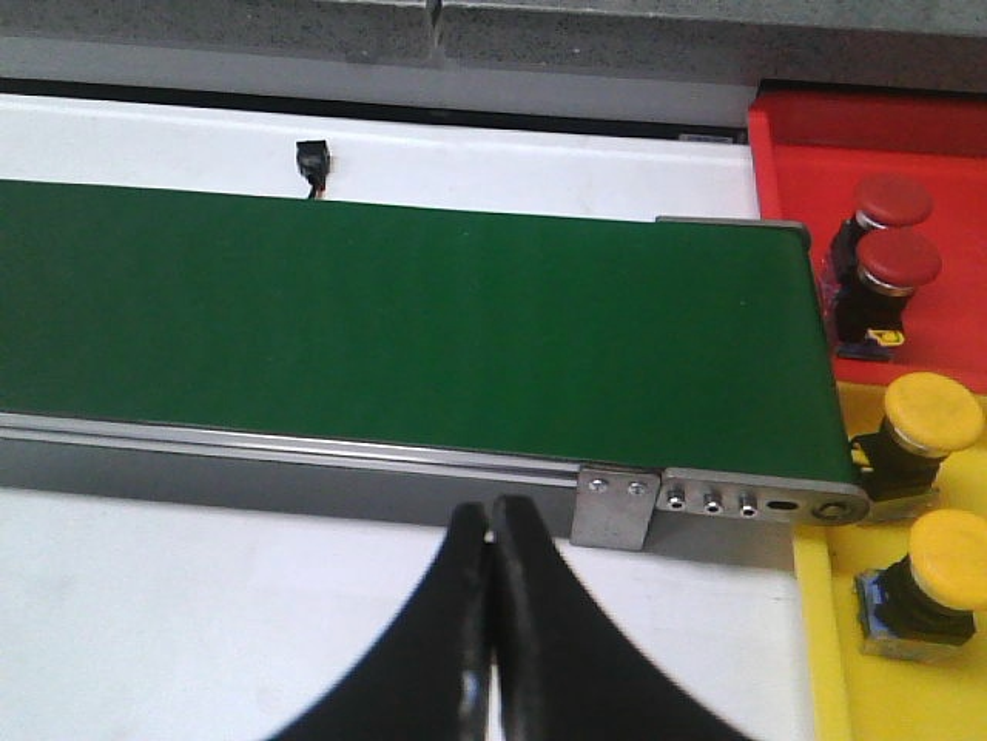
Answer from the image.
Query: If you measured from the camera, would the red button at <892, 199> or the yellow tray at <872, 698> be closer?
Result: the yellow tray
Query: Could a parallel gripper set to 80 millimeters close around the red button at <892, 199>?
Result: yes
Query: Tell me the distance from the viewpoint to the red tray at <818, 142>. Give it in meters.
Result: 0.533 meters
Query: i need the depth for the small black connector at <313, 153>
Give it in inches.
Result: 20.6 inches
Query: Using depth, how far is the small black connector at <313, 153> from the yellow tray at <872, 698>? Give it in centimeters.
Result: 44.4 centimeters
